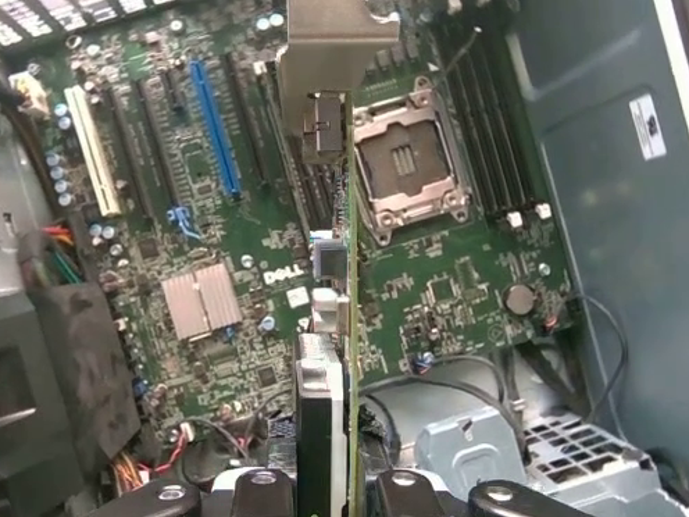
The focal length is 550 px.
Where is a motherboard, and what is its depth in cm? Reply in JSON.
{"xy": [197, 204], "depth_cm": 36.8}
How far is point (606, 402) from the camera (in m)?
0.376
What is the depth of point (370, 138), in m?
0.367
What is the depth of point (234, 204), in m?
0.369
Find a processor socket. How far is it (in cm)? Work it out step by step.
Pixel: (407, 166)
Edge pixels: (382, 103), (421, 219)
Span in the image = sqrt((421 - 382)^2 + (219 - 103)^2) = 122 px
Physical span: about 8.2 cm
Depth = focal length * physical span / span in the image = 550 * 8.2 / 122 = 37.0 cm
